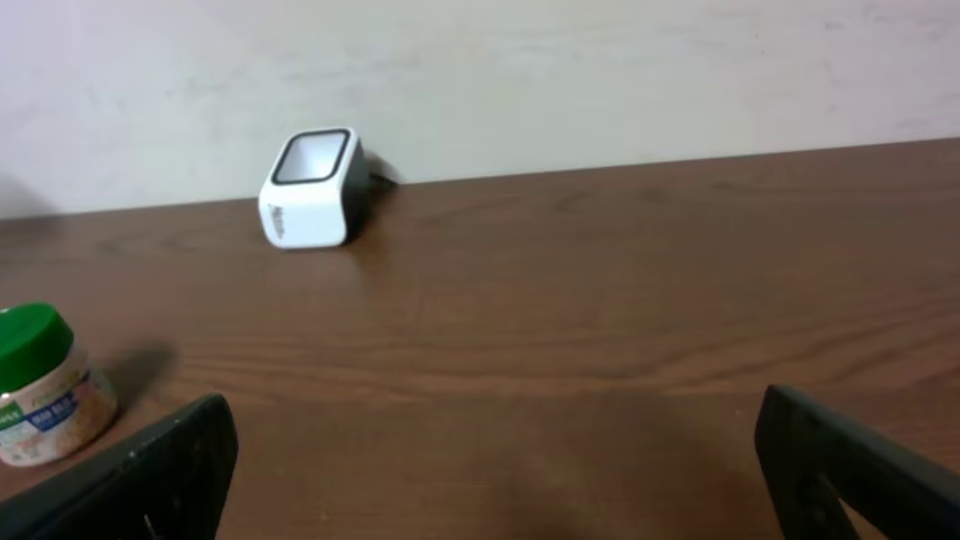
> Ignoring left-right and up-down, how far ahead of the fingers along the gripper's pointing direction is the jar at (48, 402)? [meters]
0.166
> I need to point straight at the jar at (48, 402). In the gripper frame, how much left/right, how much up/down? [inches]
left: 10.3, down: 5.4
